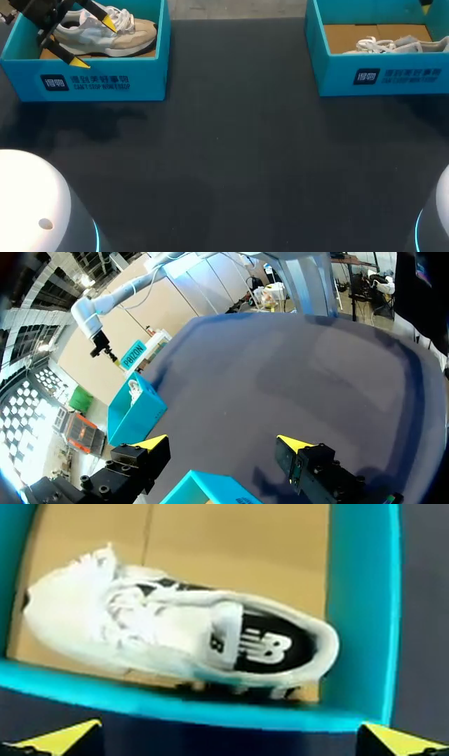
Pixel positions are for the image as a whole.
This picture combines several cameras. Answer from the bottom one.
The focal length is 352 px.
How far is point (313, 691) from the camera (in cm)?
37.8
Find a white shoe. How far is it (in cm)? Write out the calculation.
Location: (175, 633)
Edge pixels: (163, 678), (195, 584)
Span in the image = √((195 - 163)² + (678 - 584)²) = 99 px
True span ≈ 8.0 cm
Depth = focal length × true span / span in the image = 352 × 8.0 / 99 = 28.4 cm
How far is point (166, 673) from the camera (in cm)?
28.0
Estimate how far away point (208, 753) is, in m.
0.352
